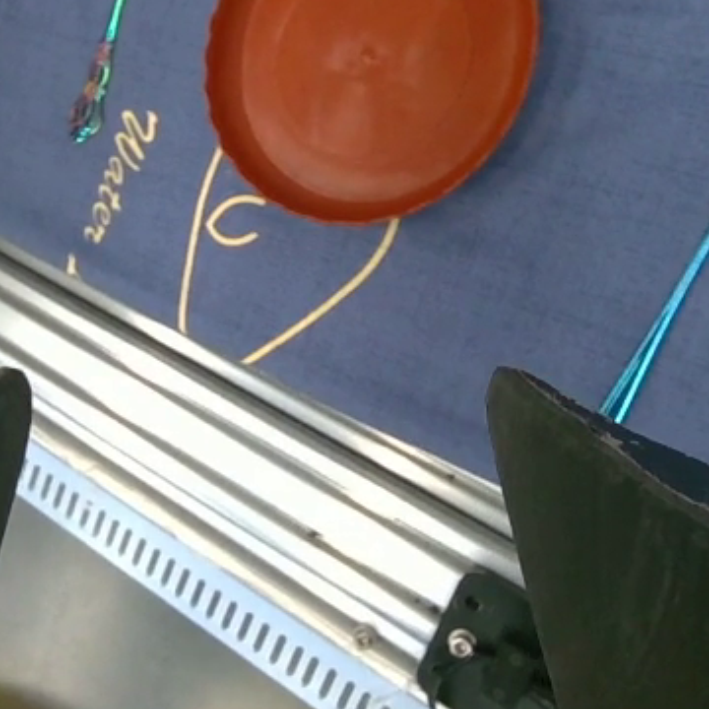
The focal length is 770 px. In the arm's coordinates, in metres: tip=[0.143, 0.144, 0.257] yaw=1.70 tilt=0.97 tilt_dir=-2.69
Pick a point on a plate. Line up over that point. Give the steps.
Plate: pixel (375, 44)
Spot straight below the gripper: (478, 326)
Offset right in the picture ≈ -0.050 m
Offset up in the picture ≈ 0.143 m
Picture right, in the arm's axes = (cos(yaw), sin(yaw)) = (cos(1.70), sin(1.70)) = (-0.129, 0.992)
Picture up, in the arm's axes = (-sin(yaw), cos(yaw)) = (-0.992, -0.129)
Move = offset right × picture right + offset up × picture up = -0.050 × (-0.129, 0.992) + 0.143 × (-0.992, -0.129) = (-0.135, -0.068) m
Target = tip + move = (0.143, 0.144) + (-0.135, -0.068) = (0.008, 0.076) m
Length of the move = √((-0.135)² + (-0.068)²) = 0.151 m
Already lined up (within 0.02 m)? 0.151 ≥ 0.02, so no
